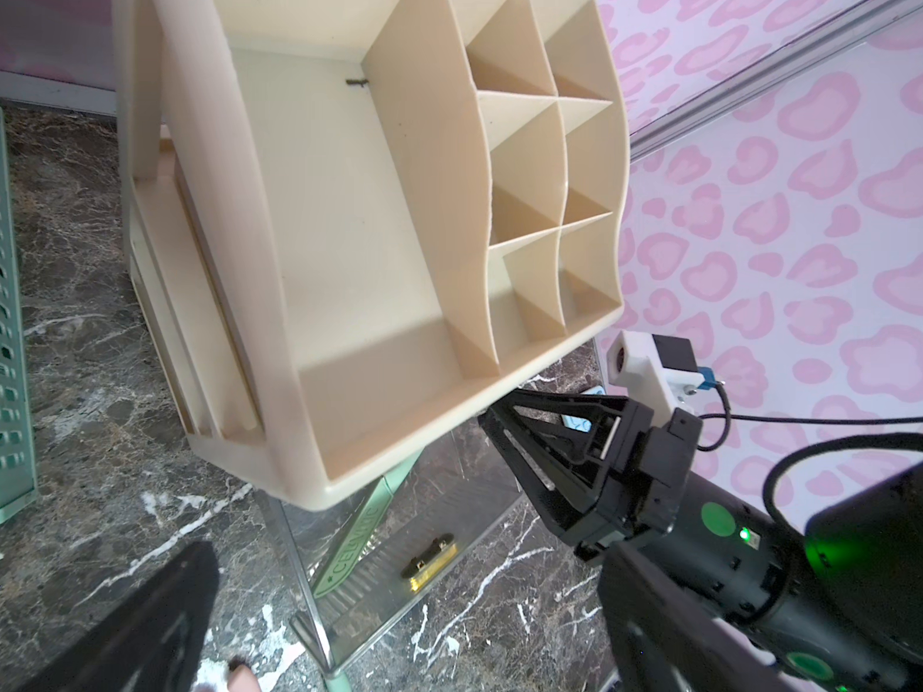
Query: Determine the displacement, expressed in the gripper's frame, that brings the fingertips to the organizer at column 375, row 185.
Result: Left by 0.013 m; up by 0.067 m; forward by 0.115 m
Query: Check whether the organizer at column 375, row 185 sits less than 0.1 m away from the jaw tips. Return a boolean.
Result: False
